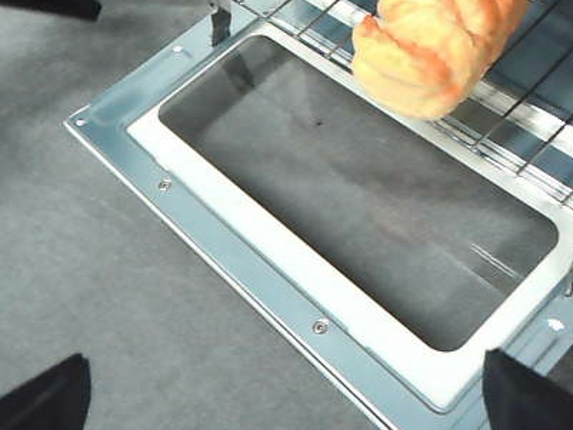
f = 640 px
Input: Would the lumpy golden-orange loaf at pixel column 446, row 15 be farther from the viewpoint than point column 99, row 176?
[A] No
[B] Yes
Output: [A] No
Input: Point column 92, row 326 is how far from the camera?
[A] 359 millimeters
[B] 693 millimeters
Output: [A] 359 millimeters
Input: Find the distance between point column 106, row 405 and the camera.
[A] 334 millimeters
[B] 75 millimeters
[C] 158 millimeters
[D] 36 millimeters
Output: [A] 334 millimeters
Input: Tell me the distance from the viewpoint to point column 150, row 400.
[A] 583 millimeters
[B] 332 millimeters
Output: [B] 332 millimeters
